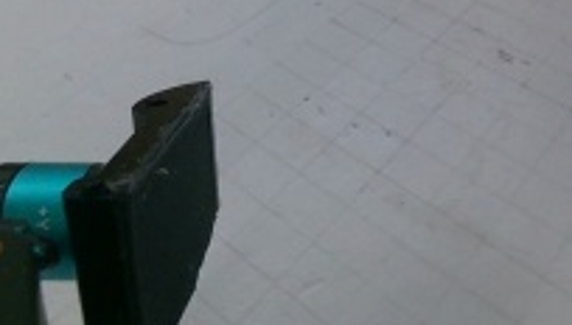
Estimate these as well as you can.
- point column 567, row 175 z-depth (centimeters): 23
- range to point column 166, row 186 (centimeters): 9
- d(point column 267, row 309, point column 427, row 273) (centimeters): 6
